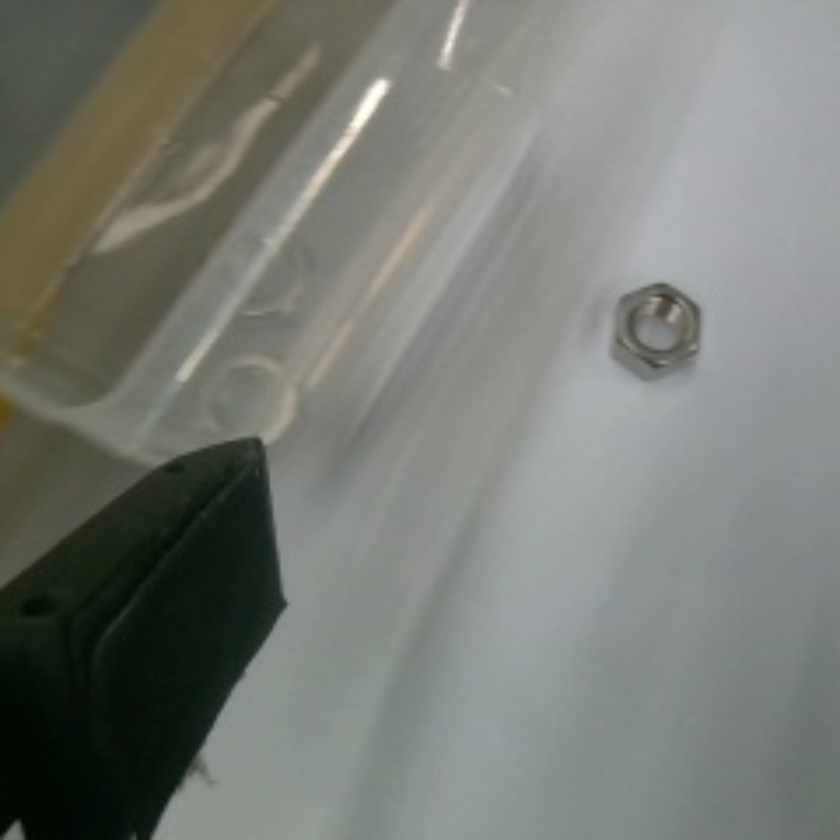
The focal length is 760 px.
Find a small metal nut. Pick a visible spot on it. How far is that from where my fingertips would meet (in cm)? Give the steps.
Where the fingertips would meet: at (600, 470), depth ≈ 11.4 cm
Small metal nut: at (656, 320), depth ≈ 20.0 cm
Ahead = object depth - fingertip depth = 20.0 - 11.4 = 8.6 cm
Right of the fingertips ≈ 2.2 cm
Down from the fingertips ≈ -3.4 cm
Distance = √(ahead² + right² + down²) = √(8.6² + 2.2² + (-3.4)²) = 9.5 cm
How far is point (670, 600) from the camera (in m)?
0.19
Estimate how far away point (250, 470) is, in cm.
8.5
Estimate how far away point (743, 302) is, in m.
0.21
